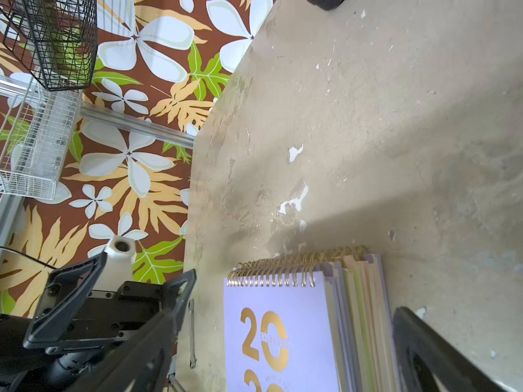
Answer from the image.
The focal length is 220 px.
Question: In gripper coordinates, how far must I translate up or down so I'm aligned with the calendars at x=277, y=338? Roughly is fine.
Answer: 7cm down.

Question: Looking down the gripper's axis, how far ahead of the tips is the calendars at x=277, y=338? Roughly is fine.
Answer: 4cm.

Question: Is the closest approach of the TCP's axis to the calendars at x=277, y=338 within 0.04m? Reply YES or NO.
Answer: NO.

